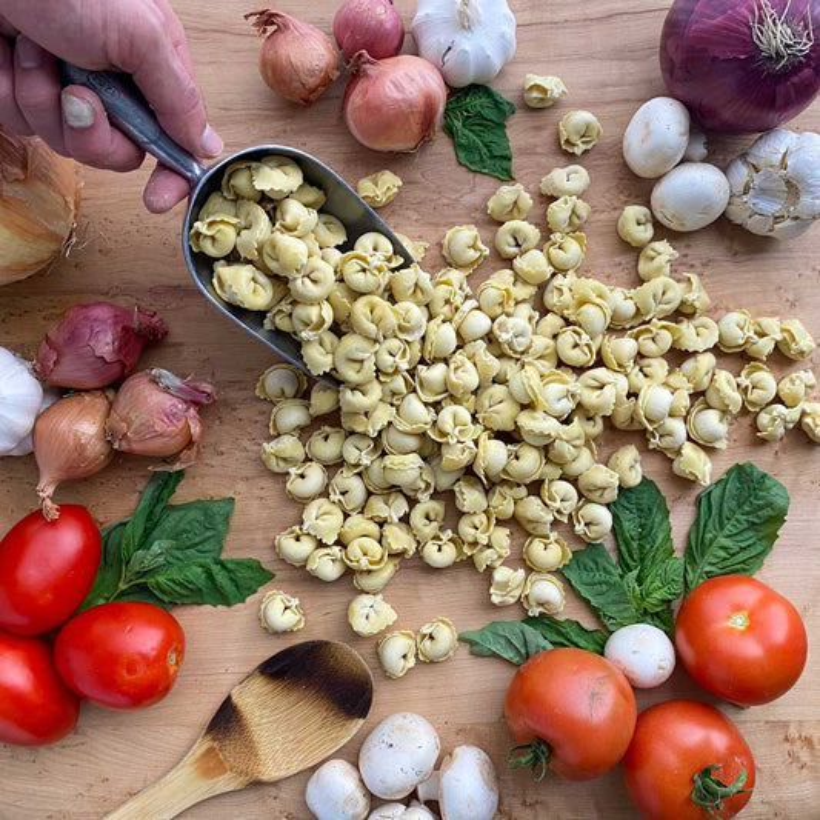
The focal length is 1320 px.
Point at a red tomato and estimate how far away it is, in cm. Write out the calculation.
Pixel: (740, 639)
Opposite edges: (686, 597), (796, 682)
Span in the image = sqrt((796 - 686)**2 + (682 - 597)**2) = 139 px
Physical span ~ 6.4 cm
Depth = focal length * physical span / span in the image = 1320 * 6.4 / 139 = 60.8 cm
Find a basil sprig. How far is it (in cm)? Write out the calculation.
Pixel: (173, 554)
Opposite edges: (103, 551), (273, 574)
Span in the image = sqrt((273 - 103)**2 + (574 - 551)**2) = 172 px
Physical span ~ 8.3 cm
Depth = focal length * physical span / span in the image = 1320 * 8.3 / 172 = 63.7 cm
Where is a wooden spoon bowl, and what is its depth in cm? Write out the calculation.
Pixel: (268, 730)
Opposite edges: (108, 819), (363, 662)
Span in the image = sqrt((363 - 108)**2 + (819 - 662)**2) = 299 px
Physical span ~ 14.4 cm
Depth = focal length * physical span / span in the image = 1320 * 14.4 / 299 = 63.6 cm
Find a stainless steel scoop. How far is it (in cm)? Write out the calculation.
Pixel: (210, 180)
Opposite edges: (65, 63), (336, 383)
Span in the image = sqrt((336 - 65)**2 + (383 - 63)**2) = 419 px
Physical span ~ 18.5 cm
Depth = focal length * physical span / span in the image = 1320 * 18.5 / 419 = 58.3 cm
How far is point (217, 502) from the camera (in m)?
0.644
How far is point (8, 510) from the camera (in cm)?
64.7
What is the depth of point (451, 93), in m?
0.664
